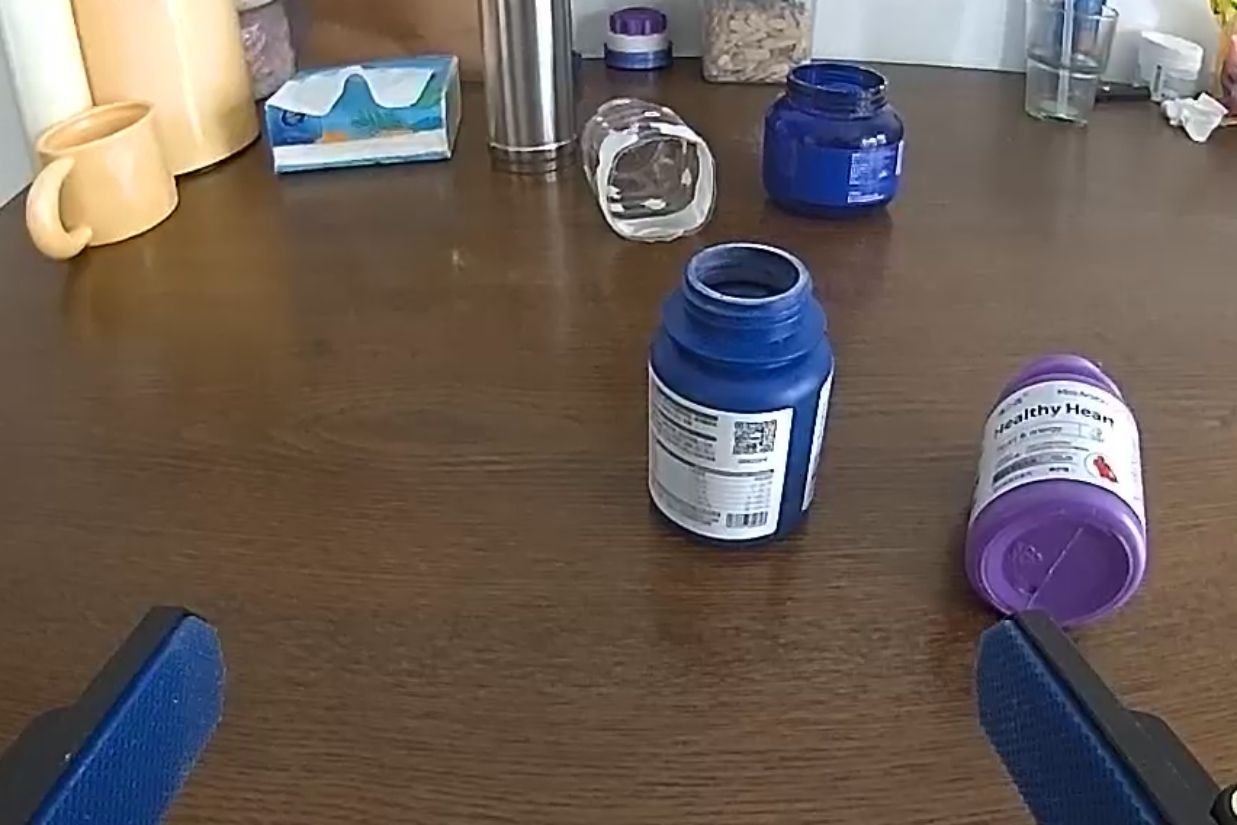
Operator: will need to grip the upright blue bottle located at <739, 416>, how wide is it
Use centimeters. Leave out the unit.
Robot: 6.2
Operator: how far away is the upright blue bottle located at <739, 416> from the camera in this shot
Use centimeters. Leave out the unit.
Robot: 27.8
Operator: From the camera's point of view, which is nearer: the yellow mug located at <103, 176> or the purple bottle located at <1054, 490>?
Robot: purple bottle
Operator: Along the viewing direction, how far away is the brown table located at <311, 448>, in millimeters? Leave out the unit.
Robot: 369
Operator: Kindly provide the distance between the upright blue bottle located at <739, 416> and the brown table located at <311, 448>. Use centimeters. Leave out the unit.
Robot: 19.2
